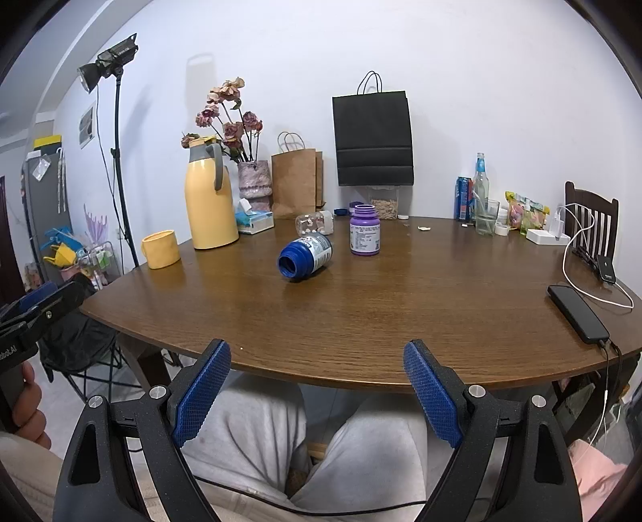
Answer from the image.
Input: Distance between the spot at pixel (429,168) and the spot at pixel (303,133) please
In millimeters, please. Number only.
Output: 495
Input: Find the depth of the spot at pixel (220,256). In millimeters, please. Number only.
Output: 562
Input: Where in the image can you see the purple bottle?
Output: (365,235)
